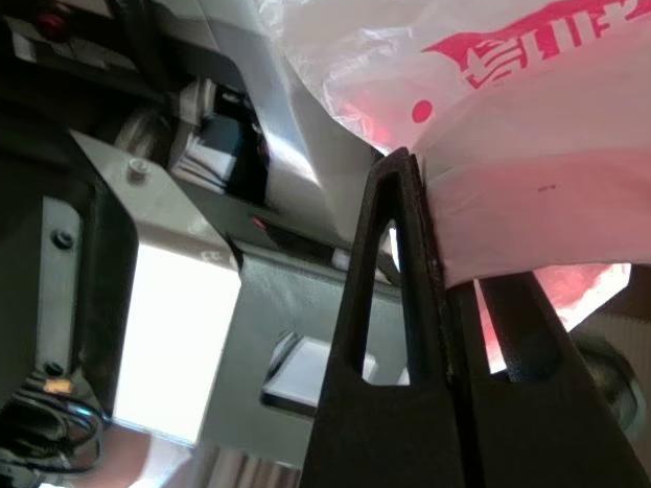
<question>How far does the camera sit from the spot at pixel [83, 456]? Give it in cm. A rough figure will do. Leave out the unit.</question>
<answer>45</answer>
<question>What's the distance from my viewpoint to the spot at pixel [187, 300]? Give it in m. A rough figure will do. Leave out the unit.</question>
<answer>0.34</answer>
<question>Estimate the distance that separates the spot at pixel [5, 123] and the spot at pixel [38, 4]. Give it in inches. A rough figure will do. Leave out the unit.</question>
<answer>5</answer>
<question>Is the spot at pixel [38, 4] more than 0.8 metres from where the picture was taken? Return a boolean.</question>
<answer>False</answer>
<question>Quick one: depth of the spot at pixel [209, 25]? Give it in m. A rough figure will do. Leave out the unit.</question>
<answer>0.41</answer>
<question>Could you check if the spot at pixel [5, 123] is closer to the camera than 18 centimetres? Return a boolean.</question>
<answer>False</answer>
